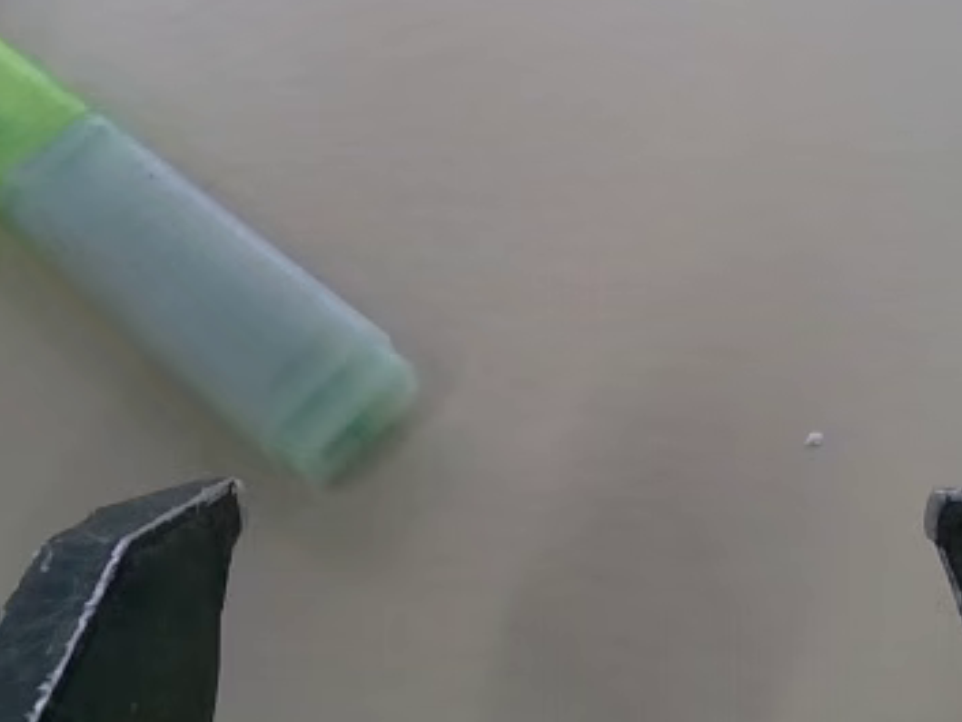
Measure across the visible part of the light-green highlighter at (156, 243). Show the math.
Real size ≈ 2.3 cm
Edge pixels: (104, 310), (199, 190)
Apparent size = √((199 - 104)² + (310 - 190)²) = 153 px
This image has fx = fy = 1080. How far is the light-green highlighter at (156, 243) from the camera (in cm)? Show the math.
Depth = focal length × real size / apparent size = 1080 × 2.3 / 153 = 16.2 cm
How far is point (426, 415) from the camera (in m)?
0.160
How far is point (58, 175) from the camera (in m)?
0.167
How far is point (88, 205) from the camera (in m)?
0.164
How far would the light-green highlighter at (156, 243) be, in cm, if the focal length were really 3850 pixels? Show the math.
Depth = focal length × real size / apparent size = 3850 × 2.3 / 153 = 57.9 cm
